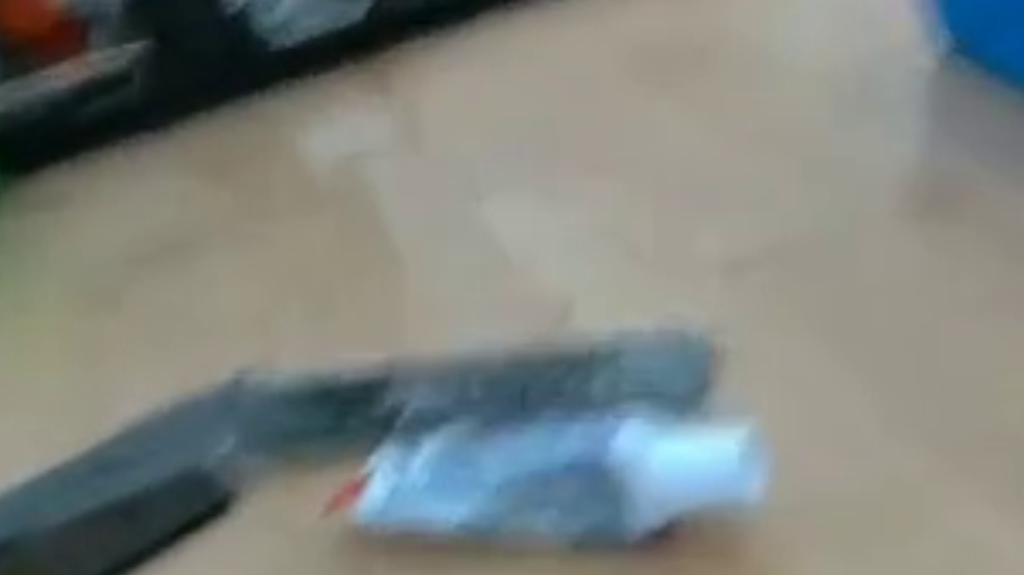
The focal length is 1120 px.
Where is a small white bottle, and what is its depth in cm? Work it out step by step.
Location: (600, 478)
Edges: (551, 420), (551, 542)
Apparent size = 542 - 420 = 122 px
Real size ≈ 2.7 cm
Distance = focal length * real size / apparent size = 1120 * 2.7 / 122 = 24.8 cm
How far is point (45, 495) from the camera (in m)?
0.295
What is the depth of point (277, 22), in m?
0.540
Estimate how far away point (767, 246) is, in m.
0.324
